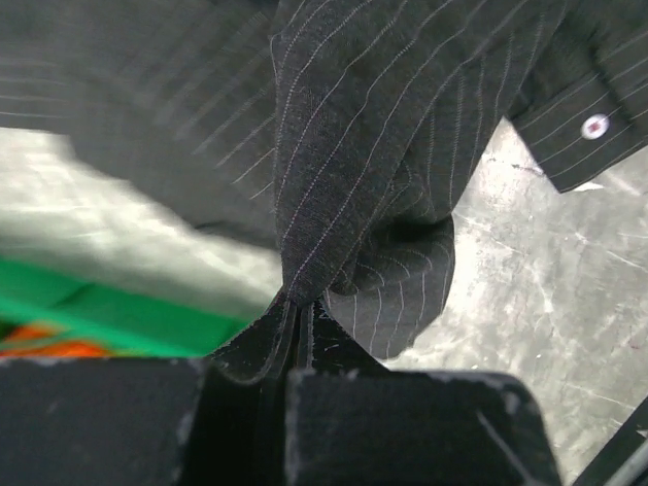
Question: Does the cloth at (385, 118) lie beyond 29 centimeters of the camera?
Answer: no

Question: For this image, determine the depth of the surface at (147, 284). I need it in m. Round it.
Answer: ~0.32 meters

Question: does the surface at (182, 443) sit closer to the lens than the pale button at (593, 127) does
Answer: yes

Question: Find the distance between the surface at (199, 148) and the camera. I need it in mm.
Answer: ~253 millimeters

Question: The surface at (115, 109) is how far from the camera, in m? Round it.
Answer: ~0.25 meters

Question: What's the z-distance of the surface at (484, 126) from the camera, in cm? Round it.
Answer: ~19 centimeters

